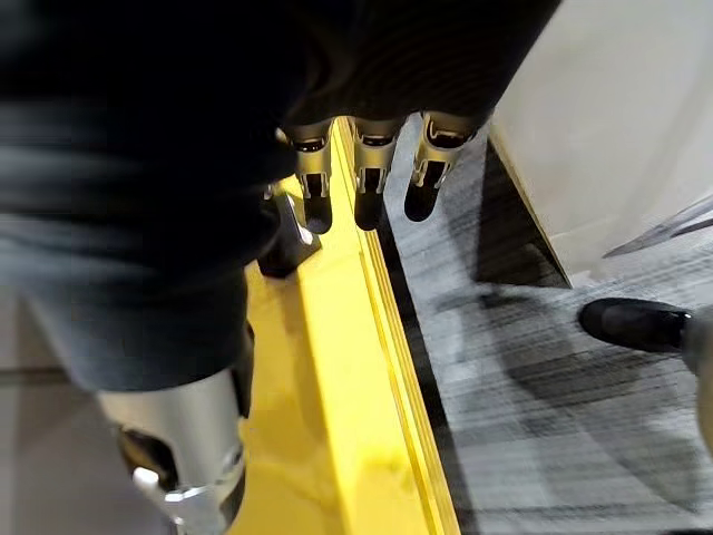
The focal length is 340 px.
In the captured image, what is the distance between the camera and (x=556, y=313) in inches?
19.62

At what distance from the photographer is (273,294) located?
435mm

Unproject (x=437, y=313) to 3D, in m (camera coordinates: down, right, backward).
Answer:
(0.061, 0.162, -0.603)

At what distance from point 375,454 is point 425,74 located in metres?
0.347

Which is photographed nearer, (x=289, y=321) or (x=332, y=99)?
(x=332, y=99)

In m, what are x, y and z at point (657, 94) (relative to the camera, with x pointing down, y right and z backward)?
(-0.072, 0.121, -0.129)

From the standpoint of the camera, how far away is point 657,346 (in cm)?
38.6

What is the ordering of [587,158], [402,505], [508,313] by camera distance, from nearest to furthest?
[587,158] < [402,505] < [508,313]

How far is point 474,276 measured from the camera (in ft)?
1.874

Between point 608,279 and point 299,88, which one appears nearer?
point 299,88

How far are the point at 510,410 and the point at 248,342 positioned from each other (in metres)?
0.561

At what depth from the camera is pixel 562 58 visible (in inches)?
4.75

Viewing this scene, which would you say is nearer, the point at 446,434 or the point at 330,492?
the point at 330,492

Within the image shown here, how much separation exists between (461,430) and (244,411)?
577 mm

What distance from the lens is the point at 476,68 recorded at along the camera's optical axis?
0.202 feet

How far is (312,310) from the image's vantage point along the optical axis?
400 mm

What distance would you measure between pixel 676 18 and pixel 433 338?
0.531m

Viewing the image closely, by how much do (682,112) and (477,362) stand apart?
18.52 inches

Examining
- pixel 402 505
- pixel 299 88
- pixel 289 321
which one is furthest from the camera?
pixel 289 321

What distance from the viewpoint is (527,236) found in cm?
53.0

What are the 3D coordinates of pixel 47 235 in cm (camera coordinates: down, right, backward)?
(-0.5, -3.4, -3.9)

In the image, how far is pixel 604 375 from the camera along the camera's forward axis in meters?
0.460
